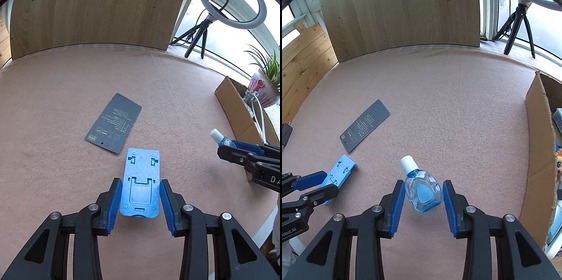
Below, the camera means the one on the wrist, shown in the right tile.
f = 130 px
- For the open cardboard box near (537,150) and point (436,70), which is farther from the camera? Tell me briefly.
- Point (436,70) is the more distant one.
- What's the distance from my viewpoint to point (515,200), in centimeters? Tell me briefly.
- The depth is 11.7 centimeters.
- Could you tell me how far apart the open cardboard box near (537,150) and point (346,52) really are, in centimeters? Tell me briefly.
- ~63.2 centimeters
